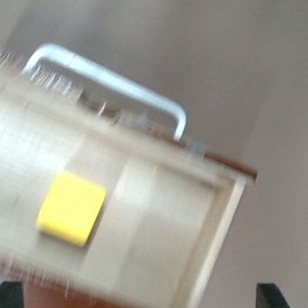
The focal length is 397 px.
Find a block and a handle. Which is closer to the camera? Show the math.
Block: pixel (71, 208), depth ≈ 38.9 cm
Handle: pixel (109, 85), depth ≈ 53.9 cm
Compare the depths: 38.9 < 53.9
Answer: block
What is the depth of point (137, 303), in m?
0.418
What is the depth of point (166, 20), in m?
0.552
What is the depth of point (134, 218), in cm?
42.2
